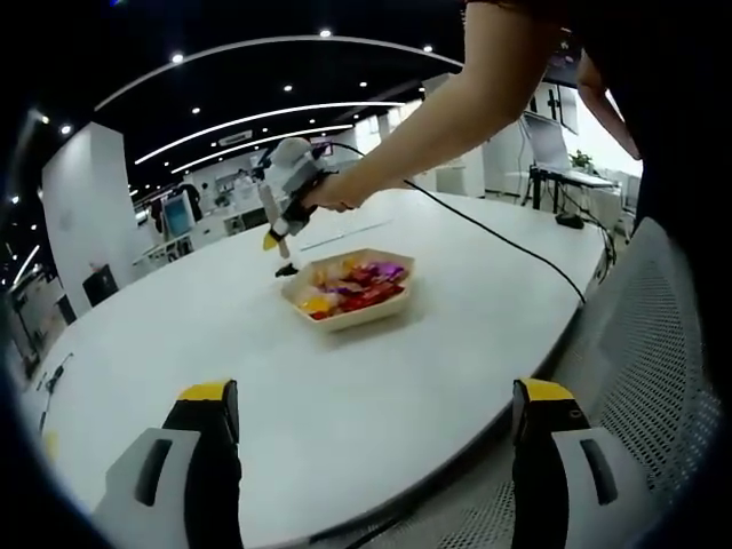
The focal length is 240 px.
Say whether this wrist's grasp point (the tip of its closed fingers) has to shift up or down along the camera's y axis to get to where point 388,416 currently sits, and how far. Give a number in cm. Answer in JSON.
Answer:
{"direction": "down", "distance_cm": 7.0}

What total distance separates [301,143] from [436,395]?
35.4 centimetres

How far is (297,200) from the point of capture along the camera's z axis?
33.0cm

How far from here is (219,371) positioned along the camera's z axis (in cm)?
25.1

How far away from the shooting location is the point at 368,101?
4.745 metres

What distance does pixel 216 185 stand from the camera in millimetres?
4989

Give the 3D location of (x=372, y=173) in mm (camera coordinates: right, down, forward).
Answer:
(-4, -133, 287)

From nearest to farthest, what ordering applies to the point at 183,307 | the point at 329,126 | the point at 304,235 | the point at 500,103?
the point at 500,103 < the point at 183,307 < the point at 304,235 < the point at 329,126

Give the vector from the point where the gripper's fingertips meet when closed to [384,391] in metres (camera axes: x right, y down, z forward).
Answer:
(0.012, 0.057, 0.088)

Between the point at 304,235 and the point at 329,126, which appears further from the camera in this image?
the point at 329,126

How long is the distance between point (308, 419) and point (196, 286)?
1.806ft

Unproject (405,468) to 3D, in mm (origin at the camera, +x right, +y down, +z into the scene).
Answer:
(23, 144, 141)

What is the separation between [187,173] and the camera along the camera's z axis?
4430mm

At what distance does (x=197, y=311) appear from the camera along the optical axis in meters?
0.400

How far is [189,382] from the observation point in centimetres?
22.9

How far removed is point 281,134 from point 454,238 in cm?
656.0

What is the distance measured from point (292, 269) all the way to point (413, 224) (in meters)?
0.366

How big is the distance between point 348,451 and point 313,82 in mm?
5198

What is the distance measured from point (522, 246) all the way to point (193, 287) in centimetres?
81.2

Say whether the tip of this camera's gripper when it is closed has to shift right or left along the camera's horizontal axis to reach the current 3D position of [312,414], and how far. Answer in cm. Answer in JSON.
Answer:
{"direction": "left", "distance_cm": 5.6}

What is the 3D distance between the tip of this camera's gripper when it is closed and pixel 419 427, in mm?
96

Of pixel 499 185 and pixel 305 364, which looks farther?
pixel 499 185

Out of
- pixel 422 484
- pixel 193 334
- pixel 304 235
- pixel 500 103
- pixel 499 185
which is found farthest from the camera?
pixel 499 185

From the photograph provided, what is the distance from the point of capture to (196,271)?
25.30 inches

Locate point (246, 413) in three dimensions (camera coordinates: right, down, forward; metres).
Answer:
(-0.133, 0.139, 0.195)

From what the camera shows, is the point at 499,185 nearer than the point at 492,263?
No

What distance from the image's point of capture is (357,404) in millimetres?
203
